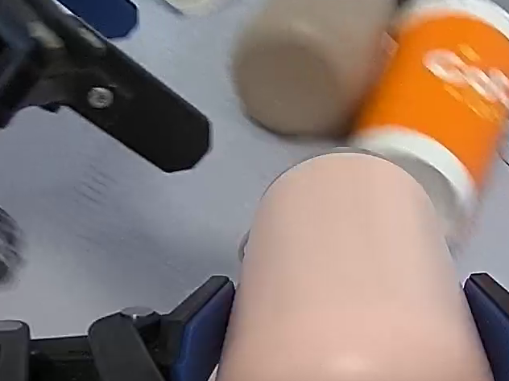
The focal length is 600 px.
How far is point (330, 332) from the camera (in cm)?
10.3
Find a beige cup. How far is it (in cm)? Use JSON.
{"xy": [354, 349], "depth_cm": 9.9}
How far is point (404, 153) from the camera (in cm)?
25.7
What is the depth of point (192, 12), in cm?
38.7
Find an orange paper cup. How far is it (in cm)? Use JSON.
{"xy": [461, 73], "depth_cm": 29.4}
